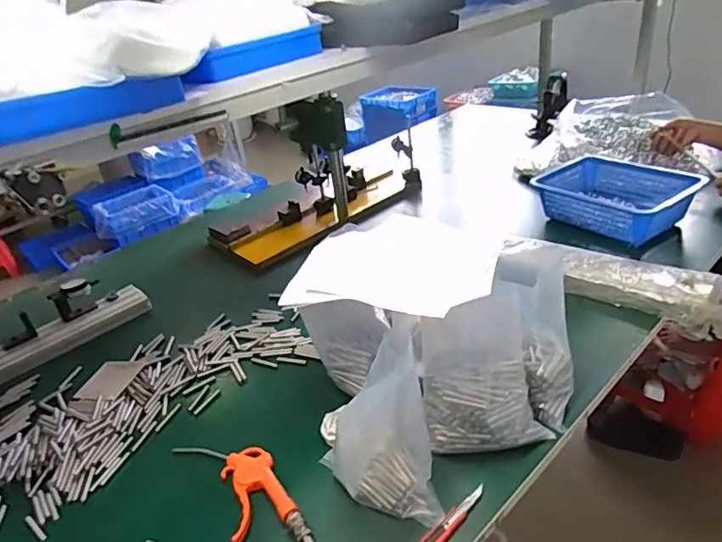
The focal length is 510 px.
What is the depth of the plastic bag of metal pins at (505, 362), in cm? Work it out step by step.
Edge pixels: (502, 255), (502, 450)
Physical size ≈ 25.5 cm
Size in the image = 450 - 255 = 195 px
Distance from the camera = focal length · physical size / size in the image = 510 · 25.5 / 195 = 66.7 cm
